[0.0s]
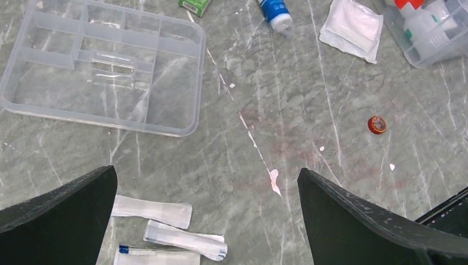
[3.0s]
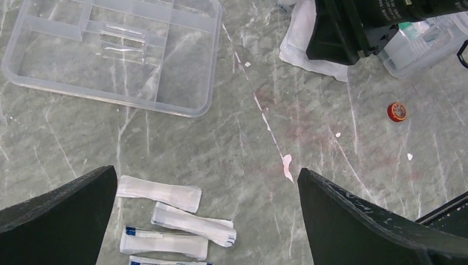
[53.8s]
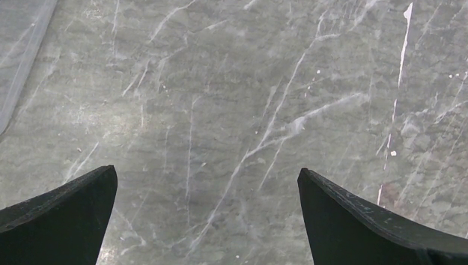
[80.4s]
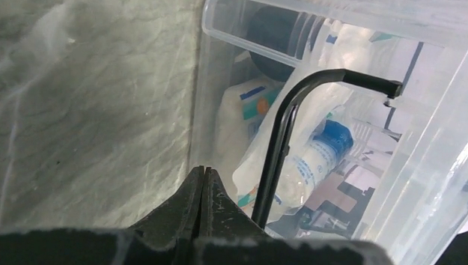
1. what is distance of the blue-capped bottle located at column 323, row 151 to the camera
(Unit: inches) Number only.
8.7
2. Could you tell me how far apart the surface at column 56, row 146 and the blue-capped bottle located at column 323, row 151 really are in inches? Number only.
6.4
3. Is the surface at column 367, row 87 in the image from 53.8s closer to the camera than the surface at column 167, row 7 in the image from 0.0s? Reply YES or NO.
YES
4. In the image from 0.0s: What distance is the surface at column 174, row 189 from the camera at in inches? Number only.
13.8
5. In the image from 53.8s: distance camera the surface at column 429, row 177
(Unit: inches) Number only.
15.1
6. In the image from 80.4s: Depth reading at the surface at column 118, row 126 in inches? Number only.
5.7
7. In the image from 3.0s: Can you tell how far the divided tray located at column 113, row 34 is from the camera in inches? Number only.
14.2
